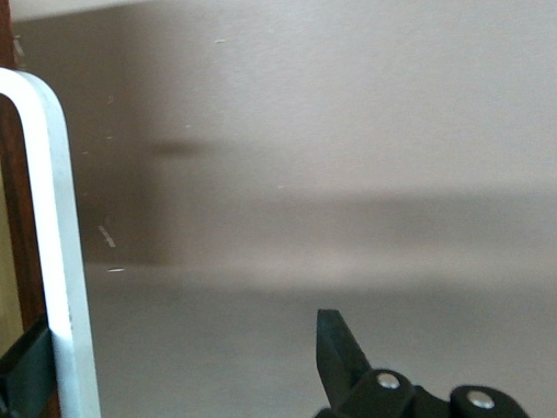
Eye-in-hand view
**With respect to the gripper, is the white handle located on the left or on the right?**
left

**Please report the up or down distance, in the wrist camera image, between the gripper's pointing line and the white handle. In inches, please. Just the number. Count up as positive.**
3.3

